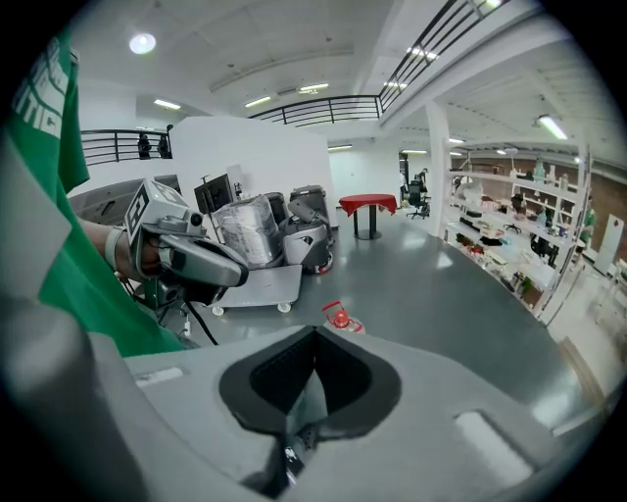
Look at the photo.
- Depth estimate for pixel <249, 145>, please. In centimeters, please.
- Somewhere near 260.5 cm.
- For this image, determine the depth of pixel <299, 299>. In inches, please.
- About 61.1 in from the camera.
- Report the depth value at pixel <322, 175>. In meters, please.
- Looks like 2.856 m.
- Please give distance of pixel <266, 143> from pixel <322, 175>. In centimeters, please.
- Estimated: 135.7 cm.
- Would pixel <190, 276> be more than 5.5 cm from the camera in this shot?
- yes
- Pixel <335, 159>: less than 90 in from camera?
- no
